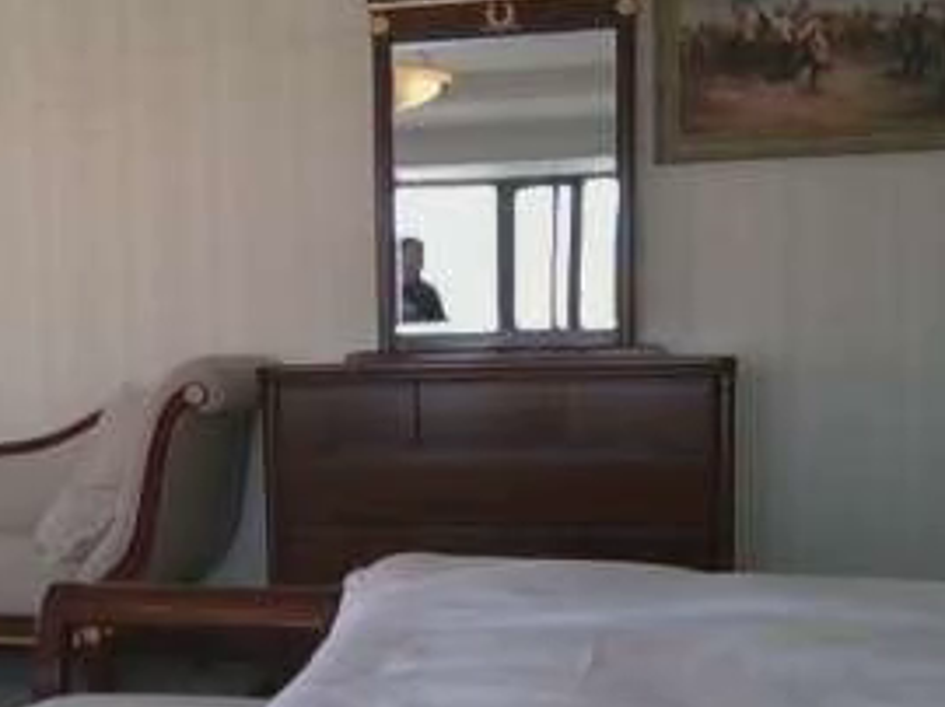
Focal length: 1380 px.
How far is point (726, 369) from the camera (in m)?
3.22
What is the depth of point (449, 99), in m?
3.68
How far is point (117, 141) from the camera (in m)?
3.94
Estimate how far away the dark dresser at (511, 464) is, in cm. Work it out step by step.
Physical size ≈ 112.6 cm
Edges: (269, 473), (734, 457)
Apparent size = sqrt((734 - 269)^2 + (473 - 457)^2) = 465 px
Depth = focal length * physical size / apparent size = 1380 * 112.6 / 465 = 334.2 cm
